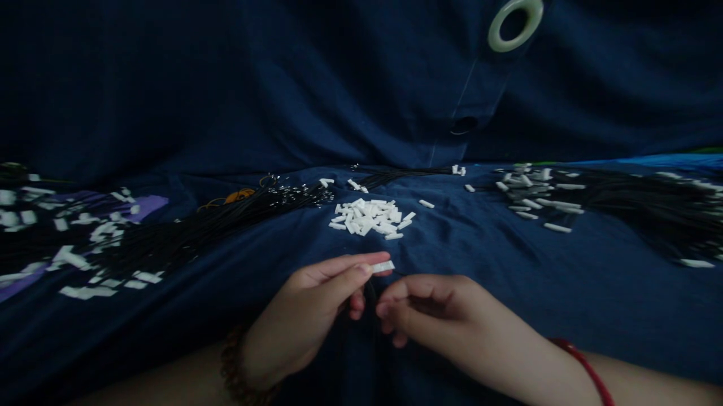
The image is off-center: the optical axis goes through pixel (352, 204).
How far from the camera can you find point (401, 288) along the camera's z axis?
0.151 metres

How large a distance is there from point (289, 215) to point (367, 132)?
11.31 inches

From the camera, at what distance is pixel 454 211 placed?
334mm

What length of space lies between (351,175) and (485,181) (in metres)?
0.313

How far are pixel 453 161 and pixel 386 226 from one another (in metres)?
0.312

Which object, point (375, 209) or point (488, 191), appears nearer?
point (375, 209)

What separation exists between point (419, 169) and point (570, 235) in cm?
30.5

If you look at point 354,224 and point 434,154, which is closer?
point 354,224

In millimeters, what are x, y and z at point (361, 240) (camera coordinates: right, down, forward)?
(15, 76, 287)

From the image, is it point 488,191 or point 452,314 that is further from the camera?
point 488,191

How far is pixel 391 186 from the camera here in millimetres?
410

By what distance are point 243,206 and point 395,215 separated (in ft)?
0.904

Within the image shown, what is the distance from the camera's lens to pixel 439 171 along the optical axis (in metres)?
0.445

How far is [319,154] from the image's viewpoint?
0.424 m

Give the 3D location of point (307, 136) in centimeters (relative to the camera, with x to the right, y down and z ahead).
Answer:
(-9.6, -19.6, 38.8)

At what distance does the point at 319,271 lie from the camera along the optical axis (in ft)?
0.527

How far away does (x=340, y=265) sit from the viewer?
0.162 metres

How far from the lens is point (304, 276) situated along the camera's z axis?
158 millimetres

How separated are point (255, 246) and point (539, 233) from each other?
447mm

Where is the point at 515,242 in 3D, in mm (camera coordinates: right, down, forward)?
(250, 76, 274)

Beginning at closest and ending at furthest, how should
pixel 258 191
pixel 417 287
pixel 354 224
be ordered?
1. pixel 417 287
2. pixel 354 224
3. pixel 258 191

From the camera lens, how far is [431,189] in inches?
15.63

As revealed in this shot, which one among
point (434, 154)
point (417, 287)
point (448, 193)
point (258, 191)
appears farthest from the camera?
point (434, 154)
